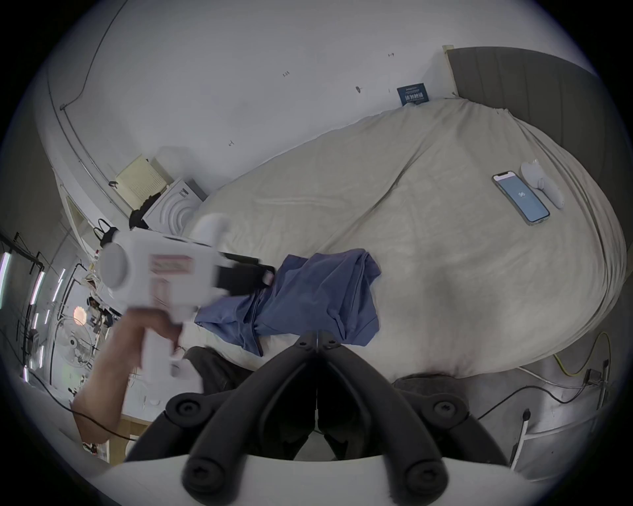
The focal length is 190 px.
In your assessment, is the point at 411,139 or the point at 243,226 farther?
the point at 243,226

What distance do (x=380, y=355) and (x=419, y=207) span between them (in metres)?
0.277

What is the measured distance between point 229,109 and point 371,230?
1.357 m

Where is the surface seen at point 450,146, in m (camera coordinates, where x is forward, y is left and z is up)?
(0.365, -0.360, 0.287)

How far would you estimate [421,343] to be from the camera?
201 millimetres

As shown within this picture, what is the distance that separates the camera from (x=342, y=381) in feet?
0.209

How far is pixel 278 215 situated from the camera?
0.547 meters

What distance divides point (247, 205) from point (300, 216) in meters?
0.368

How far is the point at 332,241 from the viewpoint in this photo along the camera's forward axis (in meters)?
0.381

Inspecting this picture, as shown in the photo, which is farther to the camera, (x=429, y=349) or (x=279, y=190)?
(x=279, y=190)

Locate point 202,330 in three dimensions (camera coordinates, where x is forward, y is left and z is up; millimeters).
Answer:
(434, 321, -218)

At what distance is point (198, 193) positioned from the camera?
1641 millimetres

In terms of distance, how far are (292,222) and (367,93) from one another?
99.7cm

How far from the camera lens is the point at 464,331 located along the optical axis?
177 millimetres

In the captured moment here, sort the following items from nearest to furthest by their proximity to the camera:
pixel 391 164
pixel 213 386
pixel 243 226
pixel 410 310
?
1. pixel 410 310
2. pixel 213 386
3. pixel 391 164
4. pixel 243 226

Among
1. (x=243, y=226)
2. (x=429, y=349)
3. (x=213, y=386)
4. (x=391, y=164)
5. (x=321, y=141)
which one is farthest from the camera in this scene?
(x=321, y=141)

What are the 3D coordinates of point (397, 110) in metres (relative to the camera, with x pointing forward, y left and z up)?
(0.737, -0.423, 0.747)

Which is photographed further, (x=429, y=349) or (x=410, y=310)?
(x=410, y=310)

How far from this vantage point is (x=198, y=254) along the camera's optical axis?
15.4cm

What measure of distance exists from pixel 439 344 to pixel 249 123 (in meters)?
1.493

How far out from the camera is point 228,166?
1.369 metres

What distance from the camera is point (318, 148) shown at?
31.32 inches

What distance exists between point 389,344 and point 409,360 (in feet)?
0.119
